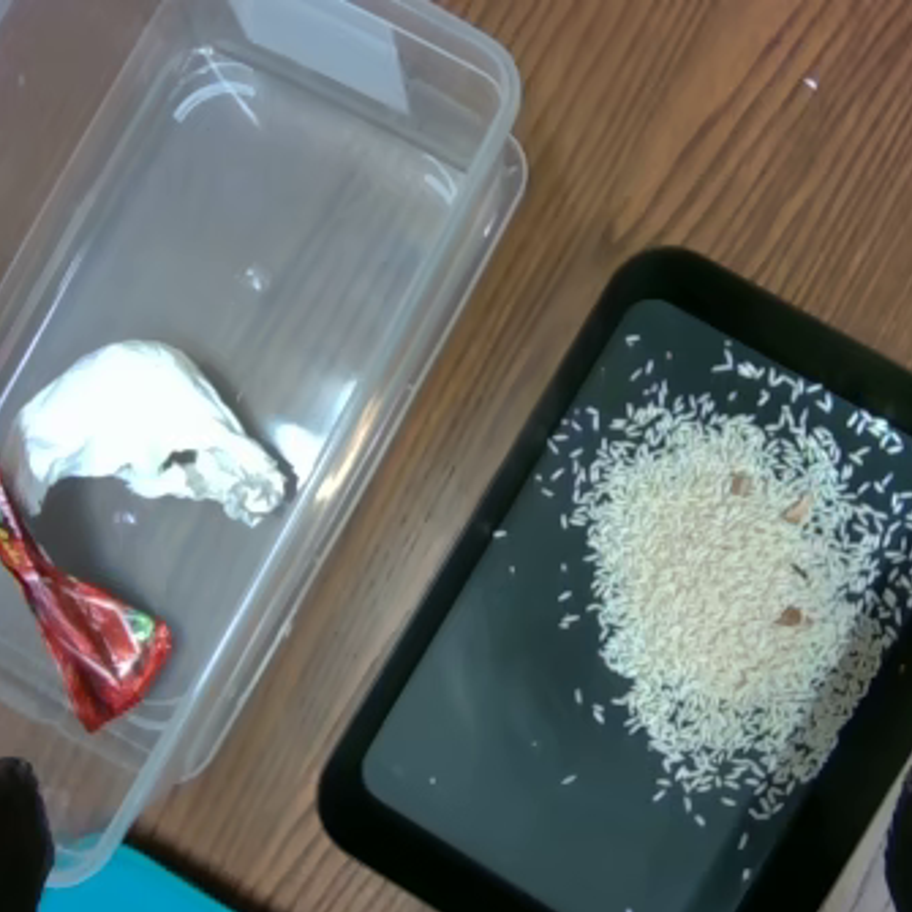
Checking: how far is the black tray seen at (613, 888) from my camera right now?
0.372 m
What's the straight-line gap from fingertip to the red wrapper?
0.320 m
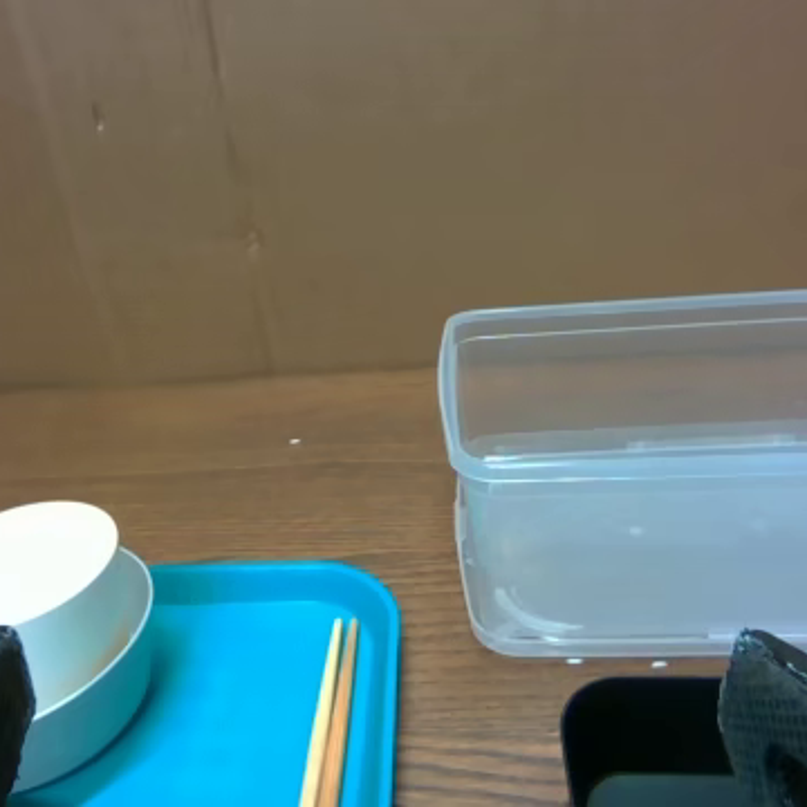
Checking: how far is the white cup seen at (23, 572) from my camera right now?
0.287 m
What's the straight-line gap from fingertip to the small white dish seen at (81, 720)?
0.238 m
